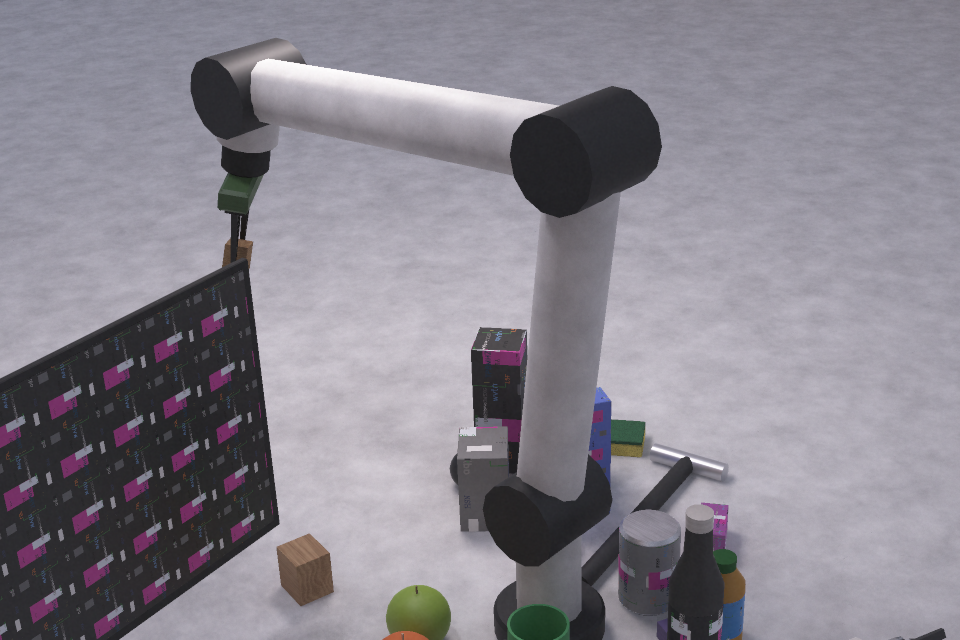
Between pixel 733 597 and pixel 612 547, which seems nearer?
pixel 733 597

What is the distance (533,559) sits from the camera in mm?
1520

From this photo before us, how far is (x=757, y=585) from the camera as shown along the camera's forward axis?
5.565 feet

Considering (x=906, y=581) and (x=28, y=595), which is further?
(x=906, y=581)

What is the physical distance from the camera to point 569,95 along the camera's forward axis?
3.522m

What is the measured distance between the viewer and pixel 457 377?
2200 millimetres

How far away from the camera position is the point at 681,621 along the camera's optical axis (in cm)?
148.0

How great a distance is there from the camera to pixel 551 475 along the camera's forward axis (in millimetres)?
1484

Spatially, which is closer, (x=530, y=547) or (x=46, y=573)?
(x=46, y=573)

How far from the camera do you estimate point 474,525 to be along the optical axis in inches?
71.42

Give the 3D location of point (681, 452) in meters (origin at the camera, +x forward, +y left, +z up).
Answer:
(1.928, -0.286, -0.188)

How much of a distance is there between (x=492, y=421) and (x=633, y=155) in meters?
0.691

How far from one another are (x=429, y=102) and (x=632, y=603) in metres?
0.659

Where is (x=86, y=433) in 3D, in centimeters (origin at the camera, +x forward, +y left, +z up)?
(132.5, 38.4, -11.1)

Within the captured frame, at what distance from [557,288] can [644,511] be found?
413 millimetres

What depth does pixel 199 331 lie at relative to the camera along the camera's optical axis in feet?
4.659

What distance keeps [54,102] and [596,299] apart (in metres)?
2.633
